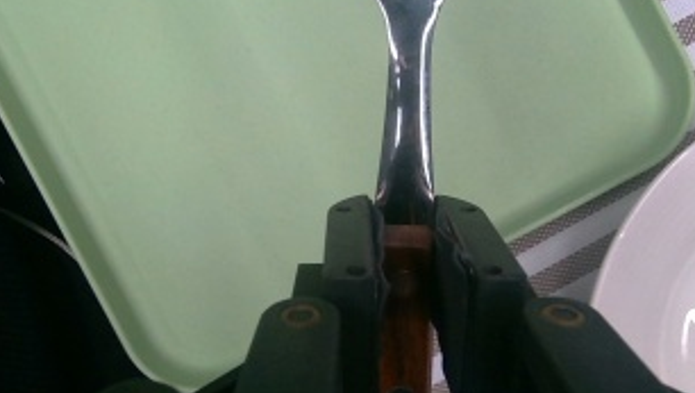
Figure out whether point (616,198) or the fork at (412,82) is nearer the camera.
Options: point (616,198) | the fork at (412,82)
the fork at (412,82)
i need the depth for the tray at (160,105)
Options: 45.2 cm | 22.4 cm | 11.2 cm
22.4 cm
Give me the depth of point (657,164).
Options: 44.6 cm | 93.3 cm | 21.4 cm
21.4 cm
Along the viewing direction, how far away is point (328,35)?
Options: 38.3 cm | 65.9 cm | 22.2 cm | 12.9 cm
22.2 cm
Checking: how far is point (564,146) from the fork at (412,82)?
Options: 27.6 cm | 14.7 cm
14.7 cm
Could you work out the distance between point (616,198) and the tray at (160,105)?
Options: 38.3 cm | 21.0 cm | 11.5 cm | 6.3 cm
21.0 cm
Compute the norm of the vector from point (328,35) to point (132,303).
Options: 5.1 cm | 15.0 cm | 25.6 cm | 8.7 cm
15.0 cm
What's the camera's distance to point (132,303)?
Options: 69.3 cm | 22.4 cm | 32.7 cm | 47.6 cm
22.4 cm
